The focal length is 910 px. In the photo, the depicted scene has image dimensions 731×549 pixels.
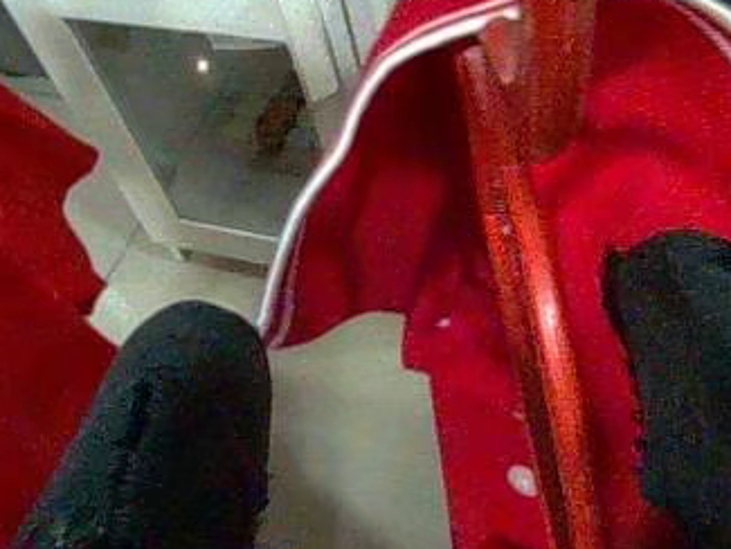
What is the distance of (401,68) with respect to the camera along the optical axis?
14.3 centimetres

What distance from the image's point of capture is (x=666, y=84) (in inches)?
5.35

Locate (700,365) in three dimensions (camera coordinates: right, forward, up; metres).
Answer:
(0.028, 0.077, -0.008)

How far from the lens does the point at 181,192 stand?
38.79 inches

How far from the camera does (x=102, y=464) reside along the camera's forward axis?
72 millimetres

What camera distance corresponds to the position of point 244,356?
0.096 m

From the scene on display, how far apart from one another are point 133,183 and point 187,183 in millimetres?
58

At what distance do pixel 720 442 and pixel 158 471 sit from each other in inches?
1.77

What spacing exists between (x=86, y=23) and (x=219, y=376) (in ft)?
2.653

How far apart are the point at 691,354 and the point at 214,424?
1.67 inches

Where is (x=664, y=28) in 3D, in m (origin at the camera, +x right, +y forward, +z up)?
(0.044, 0.130, 0.036)

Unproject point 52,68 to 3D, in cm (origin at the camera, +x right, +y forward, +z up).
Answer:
(-29.5, 85.5, 19.5)

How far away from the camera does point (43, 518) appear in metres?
0.068

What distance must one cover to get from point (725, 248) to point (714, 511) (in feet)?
0.095

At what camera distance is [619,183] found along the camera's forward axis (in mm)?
144

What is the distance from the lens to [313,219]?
0.534ft

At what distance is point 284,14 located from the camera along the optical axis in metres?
0.680
